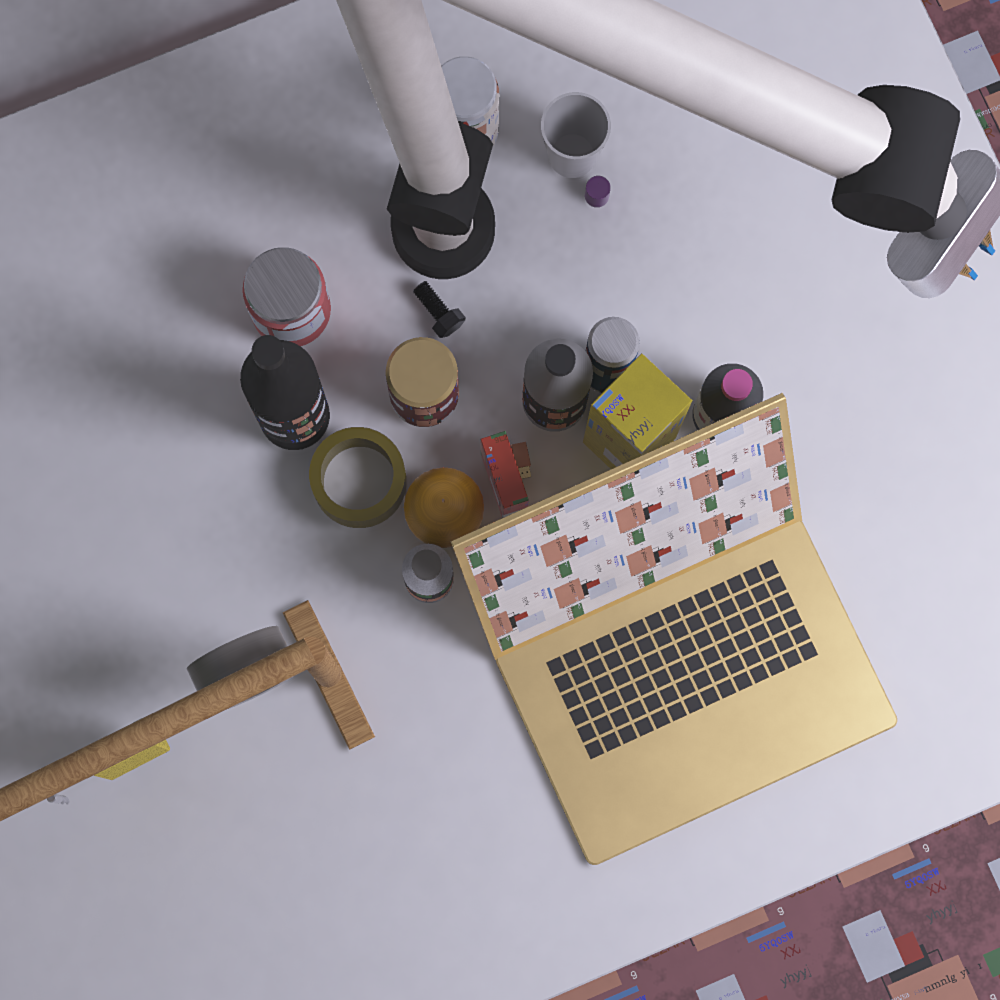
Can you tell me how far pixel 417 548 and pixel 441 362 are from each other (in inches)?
7.56

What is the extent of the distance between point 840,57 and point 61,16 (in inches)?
33.19

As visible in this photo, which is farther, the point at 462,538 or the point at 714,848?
the point at 714,848

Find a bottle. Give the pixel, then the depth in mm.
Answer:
(556,384), 2239 mm

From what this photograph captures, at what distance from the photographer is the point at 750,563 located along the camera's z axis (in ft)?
7.751

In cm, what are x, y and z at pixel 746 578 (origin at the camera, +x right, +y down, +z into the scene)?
(25.9, 8.3, 235.9)

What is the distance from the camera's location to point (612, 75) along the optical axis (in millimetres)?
1738

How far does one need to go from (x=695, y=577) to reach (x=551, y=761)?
246 mm

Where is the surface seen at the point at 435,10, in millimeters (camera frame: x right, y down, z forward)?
(-71, -540, 2474)

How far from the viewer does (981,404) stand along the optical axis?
2.405 metres

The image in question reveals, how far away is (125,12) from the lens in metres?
2.400

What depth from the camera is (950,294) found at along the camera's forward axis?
2425mm

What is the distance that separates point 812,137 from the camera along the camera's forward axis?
176.7 centimetres

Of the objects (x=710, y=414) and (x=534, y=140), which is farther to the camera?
(x=534, y=140)

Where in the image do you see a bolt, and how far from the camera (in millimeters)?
(439,311), 2395 millimeters

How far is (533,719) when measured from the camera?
7.657 ft

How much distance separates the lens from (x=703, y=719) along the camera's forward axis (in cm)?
233.5

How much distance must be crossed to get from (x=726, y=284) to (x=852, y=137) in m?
0.655
